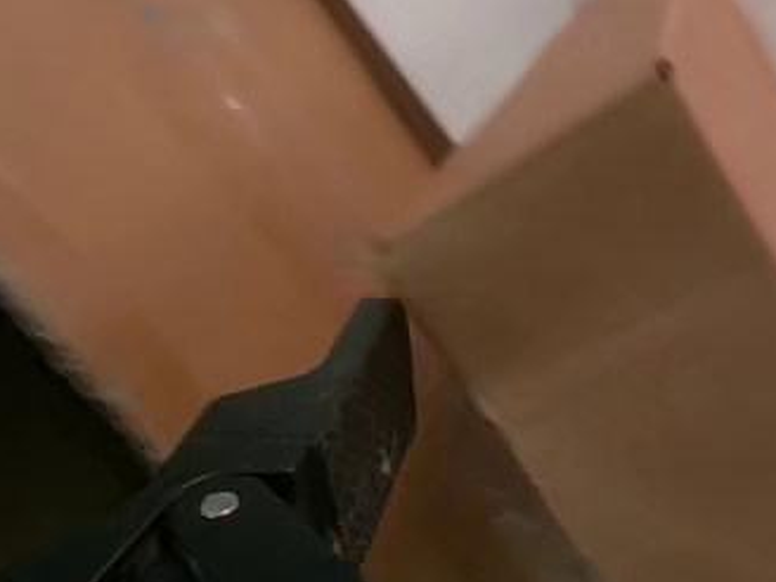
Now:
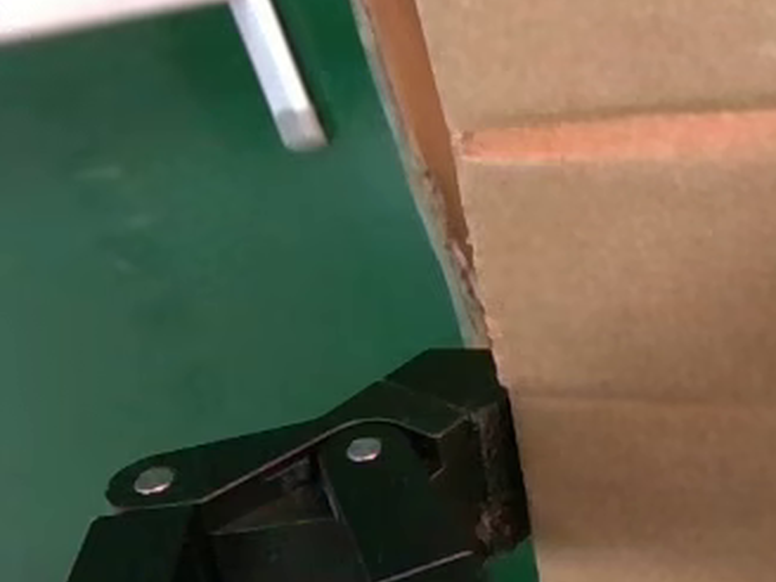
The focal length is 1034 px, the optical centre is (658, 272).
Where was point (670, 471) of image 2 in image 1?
moved
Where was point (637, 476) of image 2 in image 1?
moved
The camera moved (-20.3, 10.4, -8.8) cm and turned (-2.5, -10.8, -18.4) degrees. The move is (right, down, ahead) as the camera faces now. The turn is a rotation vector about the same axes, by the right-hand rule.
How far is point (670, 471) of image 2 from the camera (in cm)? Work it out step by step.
Match in image 1: it moved, so can't triangulate
Estimated depth ≈ 13.2 cm
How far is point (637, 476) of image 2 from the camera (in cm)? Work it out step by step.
Match in image 1: it moved, so can't triangulate
Estimated depth ≈ 13.3 cm
